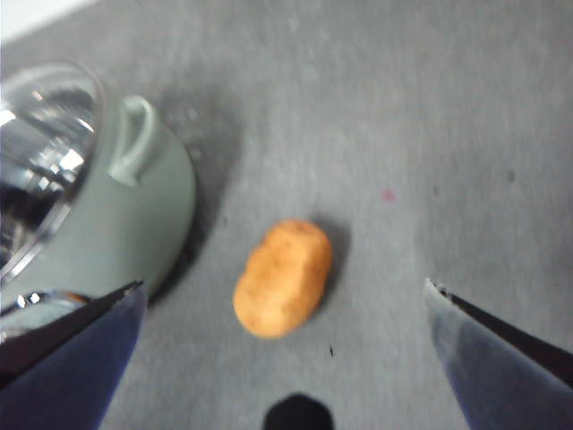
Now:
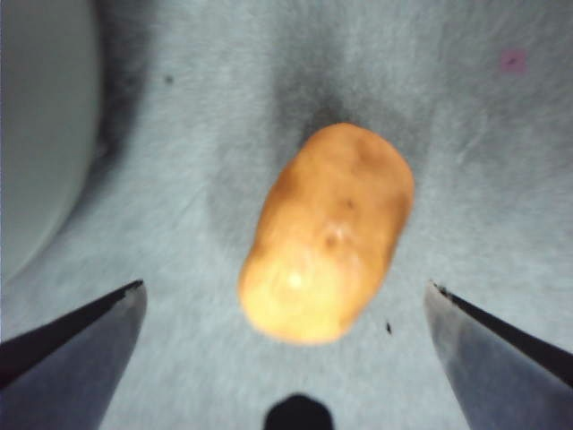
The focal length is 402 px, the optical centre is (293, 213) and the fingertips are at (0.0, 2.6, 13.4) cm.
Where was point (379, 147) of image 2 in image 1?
[308, 226]
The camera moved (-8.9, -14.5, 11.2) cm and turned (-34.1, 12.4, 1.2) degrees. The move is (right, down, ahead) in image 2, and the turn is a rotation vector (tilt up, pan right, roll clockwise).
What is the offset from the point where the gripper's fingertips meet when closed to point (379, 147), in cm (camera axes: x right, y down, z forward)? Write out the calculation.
Same point in image 1: (308, 226)
Lens distortion: small
With the camera's turn undone = (308, 226) rotated by (34.1, -12.4, -1.2) degrees = (209, -43)
Parallax in y = -43 − 147 = -190 px
Pixels from centre = -43 − 213 = -256 px
Depth = (focal length × move down − pixels from centre × move ahead) / parallax = (402 × (-14.5) − (-256) × 11.2) / (-190) = (-5829 − (-2867.2)) / (-190) = -2961.8 / (-190) = 15.6 cm
Right of the camera = (x − centre x) × depth / focal length = (379 − 293) × 15.6 / 402 = 3.3 cm
Down from the camera = (y − centre y) × depth / focal length = (147 − 213) × 15.6 / 402 = -2.6 cm
From the fingertips = (right, down, depth) − fingertips = (3.3, -2.6, 15.6) − (0.0, 2.6, 13.4) = (3.3, -5.2, 2.2) cm
Between the fingers? no
